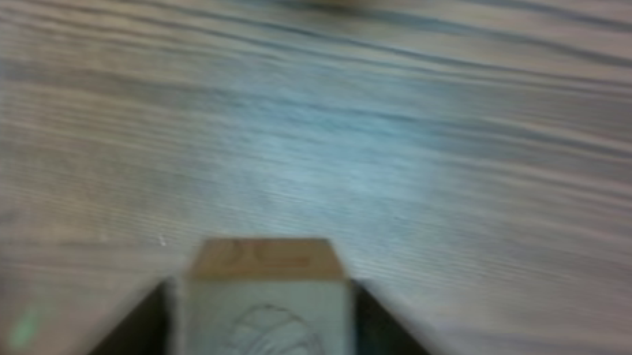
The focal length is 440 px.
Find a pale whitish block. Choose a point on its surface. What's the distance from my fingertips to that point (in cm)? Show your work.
Where the fingertips would meet: pixel (258, 302), depth ~ 9.5 cm
Pale whitish block: pixel (265, 314), depth ~ 7.7 cm
Ahead = object depth - fingertip depth = 7.7 - 9.5 = -1.8 cm
Right of the fingertips ~ 0.1 cm
Down from the fingertips ~ -0.4 cm
Total distance = sqrt(ahead**2 + right**2 + down**2) = sqrt((-1.8)**2 + 0.1**2 + (-0.4)**2) = 1.8 cm
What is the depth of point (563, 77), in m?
0.130
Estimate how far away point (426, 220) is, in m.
0.172
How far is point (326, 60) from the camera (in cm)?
14.4
